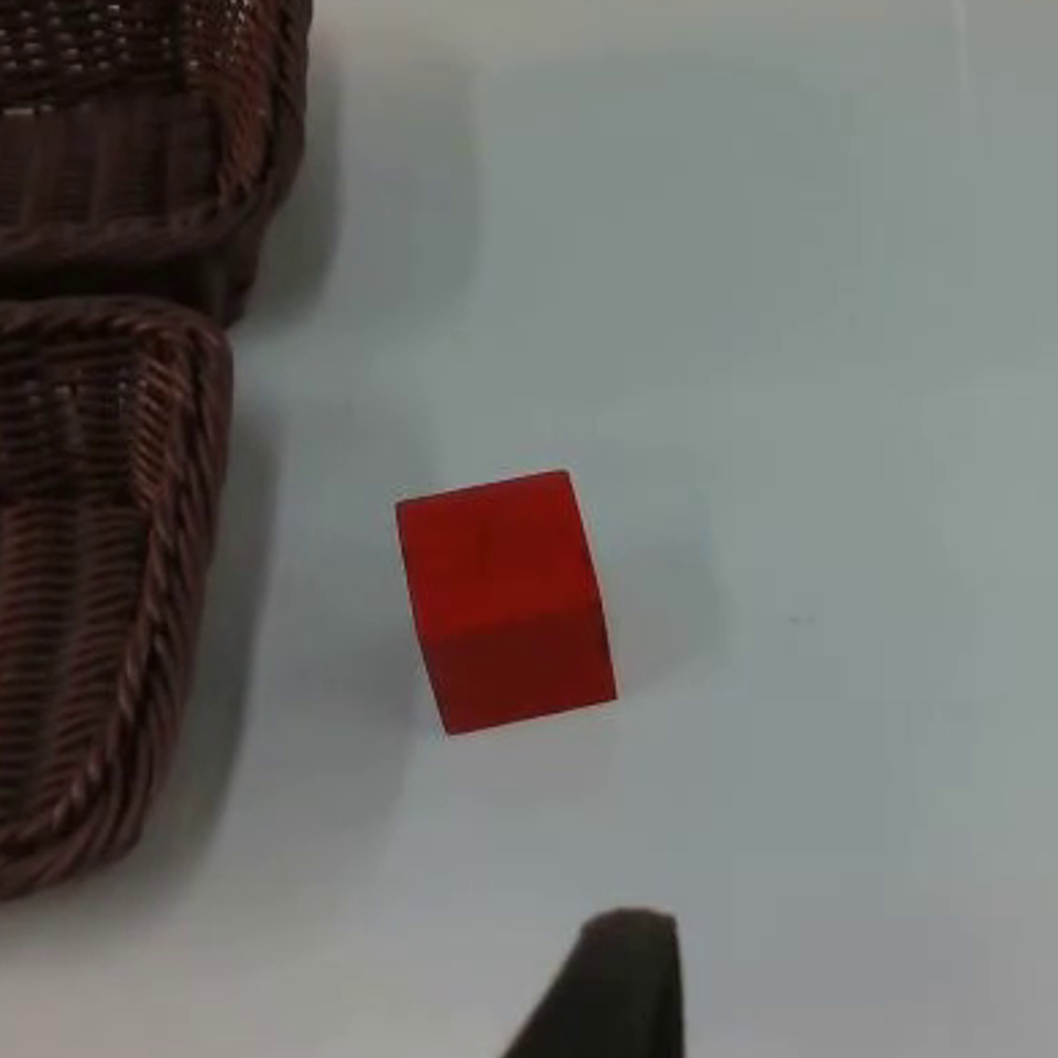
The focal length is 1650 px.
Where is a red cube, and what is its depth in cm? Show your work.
Location: (497, 554)
Edge pixels: (483, 487), (528, 716)
Size in pixels = sqrt((528 - 483)^2 + (716 - 487)^2) = 233 px
Real size: about 6.5 cm
Depth = focal length * real size / size in pixels = 1650 * 6.5 / 233 = 46.0 cm
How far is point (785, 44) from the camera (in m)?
0.681
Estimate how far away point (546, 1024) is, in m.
0.098
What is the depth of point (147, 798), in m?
0.392
